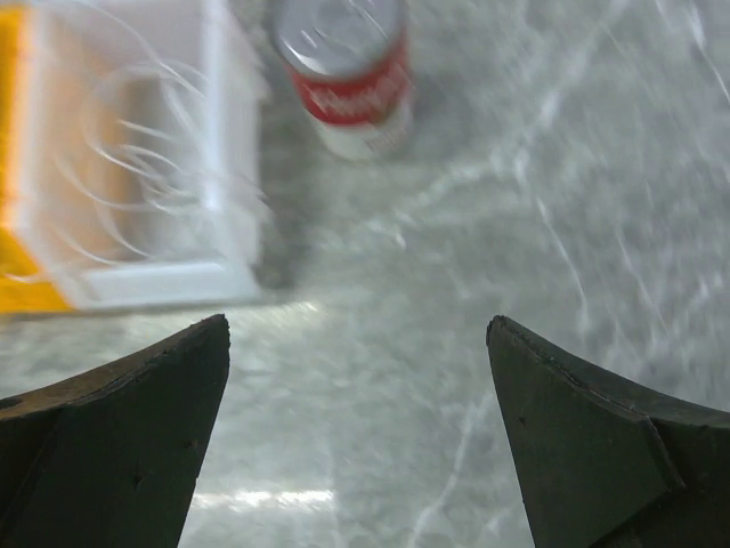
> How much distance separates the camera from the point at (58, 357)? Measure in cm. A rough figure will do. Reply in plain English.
The distance from the camera to the point at (58, 357) is 31cm.
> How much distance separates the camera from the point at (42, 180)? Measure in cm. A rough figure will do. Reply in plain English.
The distance from the camera to the point at (42, 180) is 25cm.
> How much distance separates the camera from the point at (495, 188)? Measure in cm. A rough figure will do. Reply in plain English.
The distance from the camera to the point at (495, 188) is 29cm.
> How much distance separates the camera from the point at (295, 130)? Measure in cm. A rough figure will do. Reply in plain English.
The distance from the camera to the point at (295, 130) is 31cm.
